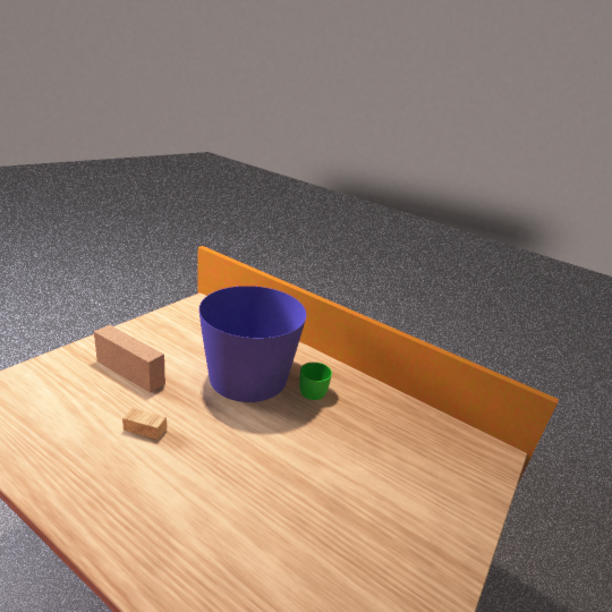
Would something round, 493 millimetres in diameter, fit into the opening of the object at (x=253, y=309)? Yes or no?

no

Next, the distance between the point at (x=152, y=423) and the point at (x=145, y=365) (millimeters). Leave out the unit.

158

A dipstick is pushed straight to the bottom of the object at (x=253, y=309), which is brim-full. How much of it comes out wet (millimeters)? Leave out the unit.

202

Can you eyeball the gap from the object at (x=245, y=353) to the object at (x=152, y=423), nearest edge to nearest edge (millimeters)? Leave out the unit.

153

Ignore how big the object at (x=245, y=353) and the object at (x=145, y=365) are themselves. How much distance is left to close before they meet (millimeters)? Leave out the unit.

93

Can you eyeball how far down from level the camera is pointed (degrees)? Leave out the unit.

28

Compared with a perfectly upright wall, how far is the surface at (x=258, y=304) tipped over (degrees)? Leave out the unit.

7

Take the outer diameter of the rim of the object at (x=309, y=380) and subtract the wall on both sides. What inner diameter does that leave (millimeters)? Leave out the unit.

78

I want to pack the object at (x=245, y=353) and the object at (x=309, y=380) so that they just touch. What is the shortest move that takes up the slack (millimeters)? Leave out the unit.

24

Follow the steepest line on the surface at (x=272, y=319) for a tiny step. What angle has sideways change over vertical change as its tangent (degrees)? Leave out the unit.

8

